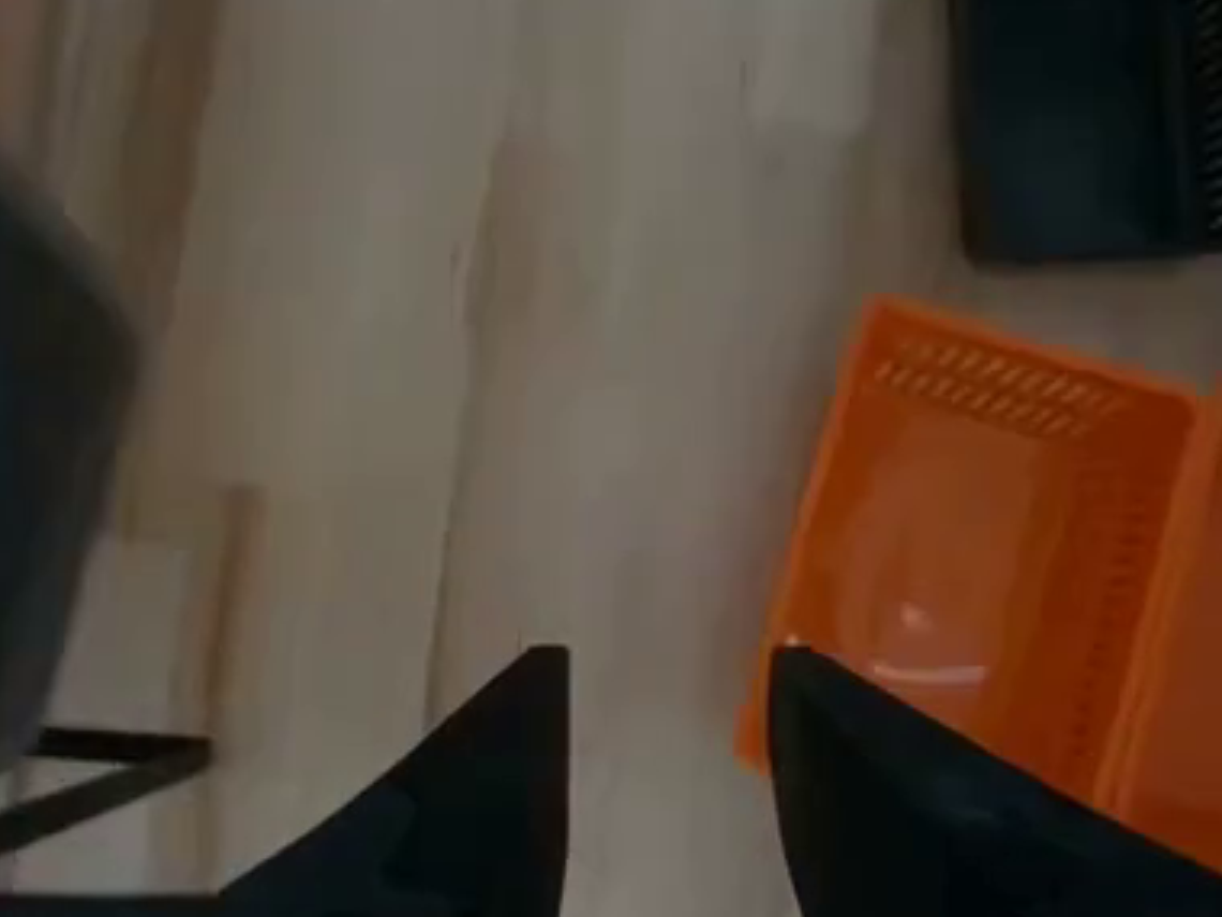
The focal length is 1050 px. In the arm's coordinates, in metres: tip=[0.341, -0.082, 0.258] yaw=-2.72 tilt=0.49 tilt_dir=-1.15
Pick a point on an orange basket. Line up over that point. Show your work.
Orange basket: pixel (1004, 445)
Going straight down, the gripper lands at: (621, 680)
Offset right in the image ≈ 0.139 m
Offset up in the image ≈ 0.082 m
Image right, in the arm's axes = (cos(yaw), sin(yaw)) = (cos(-2.72), sin(-2.72)) = (-0.912, -0.409)
Image up, in the arm's axes = (-sin(yaw), cos(yaw)) = (0.409, -0.912)
Move = offset right × image right + offset up × image up = 0.139 × (-0.912, -0.409) + 0.082 × (0.409, -0.912) = (-0.093, -0.132) m
Goal = tip + move = (0.341, -0.082) + (-0.093, -0.132) = (0.248, -0.214) m
Distance to move = √((-0.093)² + (-0.132)²) = 0.161 m
Lined up already (within 0.02 m)? 0.161 ≥ 0.02, so no
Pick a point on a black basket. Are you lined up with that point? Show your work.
Black basket: pixel (1139, 107)
Going straight down, the gripper lands at: (621, 680)
Offset right in the image ≈ 0.194 m
Offset up in the image ≈ 0.209 m
Image right, in the arm's axes = (cos(yaw), sin(yaw)) = (cos(-2.72), sin(-2.72)) = (-0.912, -0.409)
Image up, in the arm's axes = (-sin(yaw), cos(yaw)) = (0.409, -0.912)
Move = offset right × image right + offset up × image up = 0.194 × (-0.912, -0.409) + 0.209 × (0.409, -0.912) = (-0.091, -0.270) m
Goal = tip + move = (0.341, -0.082) + (-0.091, -0.270) = (0.250, -0.352) m
Distance to move = √((-0.091)² + (-0.270)²) = 0.285 m
Lined up (within 0.02 m)? 0.285 ≥ 0.02, so no
